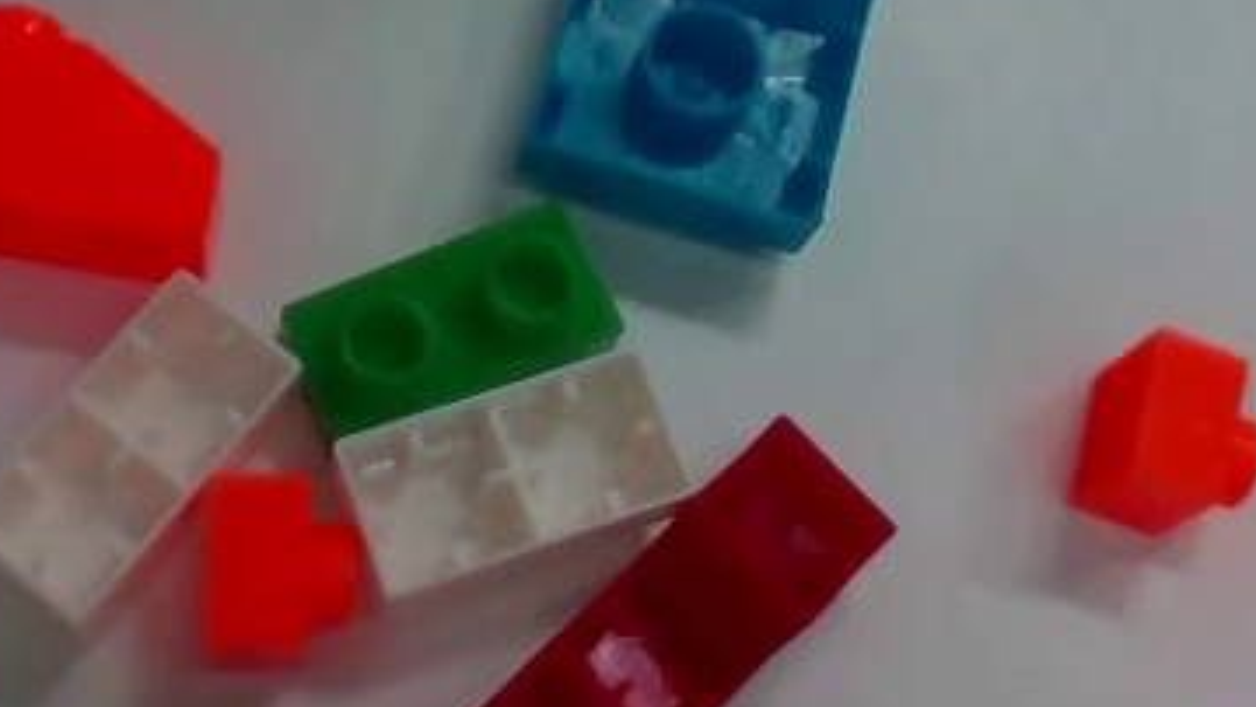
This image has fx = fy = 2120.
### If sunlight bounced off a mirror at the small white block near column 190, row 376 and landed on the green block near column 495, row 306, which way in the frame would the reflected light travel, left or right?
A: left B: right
B

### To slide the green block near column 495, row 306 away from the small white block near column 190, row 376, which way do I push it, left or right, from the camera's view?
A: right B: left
A

